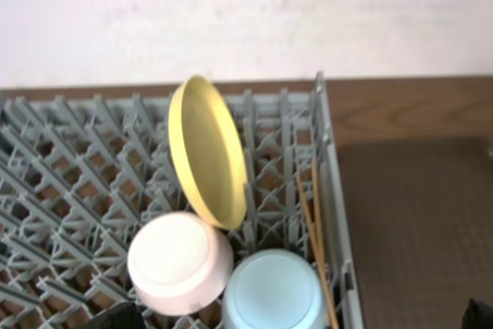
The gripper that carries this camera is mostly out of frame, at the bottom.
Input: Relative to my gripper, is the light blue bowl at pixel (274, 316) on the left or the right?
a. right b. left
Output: b
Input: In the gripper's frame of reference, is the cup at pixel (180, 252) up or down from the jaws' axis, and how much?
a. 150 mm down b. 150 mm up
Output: a
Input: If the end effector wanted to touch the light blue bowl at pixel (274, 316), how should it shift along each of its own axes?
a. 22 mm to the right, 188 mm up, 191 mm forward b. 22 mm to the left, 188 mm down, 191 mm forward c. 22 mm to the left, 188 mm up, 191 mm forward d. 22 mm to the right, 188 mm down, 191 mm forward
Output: b
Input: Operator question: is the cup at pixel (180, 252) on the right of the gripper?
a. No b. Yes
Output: a
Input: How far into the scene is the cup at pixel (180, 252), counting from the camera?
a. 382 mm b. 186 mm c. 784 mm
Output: a
